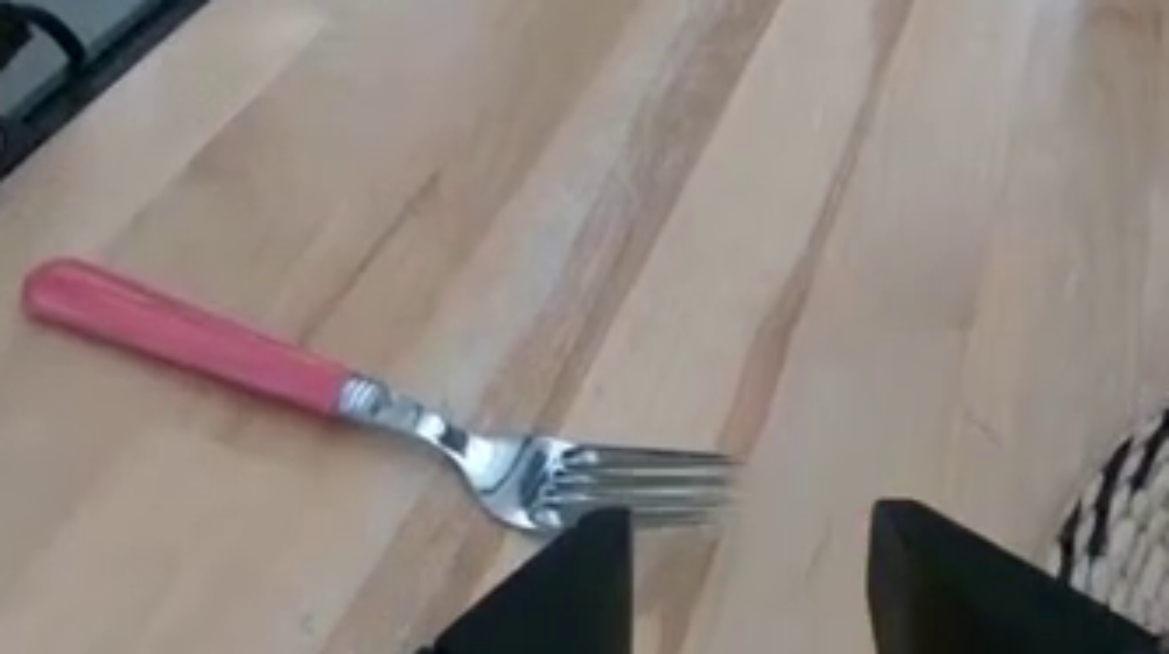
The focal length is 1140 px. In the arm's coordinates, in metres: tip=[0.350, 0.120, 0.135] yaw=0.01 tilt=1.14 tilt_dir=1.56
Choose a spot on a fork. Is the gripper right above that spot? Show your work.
Fork: pixel (390, 400)
Going straight down, the gripper lands: below the picture
Error right in the picture: about -0.064 m
Error up in the picture: about 0.122 m
Picture right, in the arm's axes = (cos(yaw), sin(yaw)) = (cos(0.01), sin(0.01)) = (1.000, 0.010)
Picture up, in the arm's axes = (-sin(yaw), cos(yaw)) = (-0.010, 1.000)
Move = error right * picture right + error up * picture up = -0.064 * (1.000, 0.010) + 0.122 * (-0.010, 1.000) = (-0.065, 0.121) m
Goal = tip + move = (0.350, 0.120) + (-0.065, 0.121) = (0.285, 0.241) m
Distance to move = sqrt((-0.065)^2 + 0.121^2) = 0.137 m
Lined up (within 0.02 m)? 0.137 >= 0.02, so no
